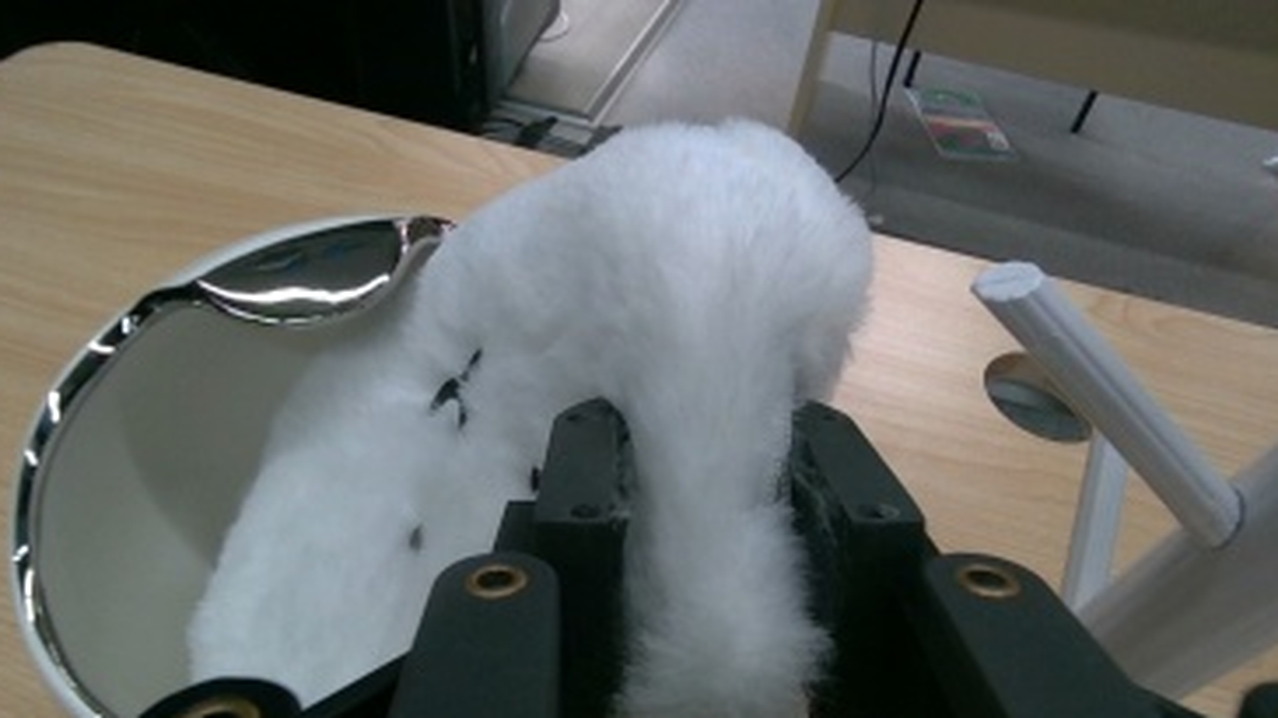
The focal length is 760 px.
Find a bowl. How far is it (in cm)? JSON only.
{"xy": [124, 488], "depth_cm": 15.3}
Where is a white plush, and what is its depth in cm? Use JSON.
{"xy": [667, 351], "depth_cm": 9.4}
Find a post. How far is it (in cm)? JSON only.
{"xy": [1104, 404], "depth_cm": 9.8}
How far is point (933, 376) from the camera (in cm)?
31.4
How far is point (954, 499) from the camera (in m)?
0.274
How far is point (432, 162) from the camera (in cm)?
38.0
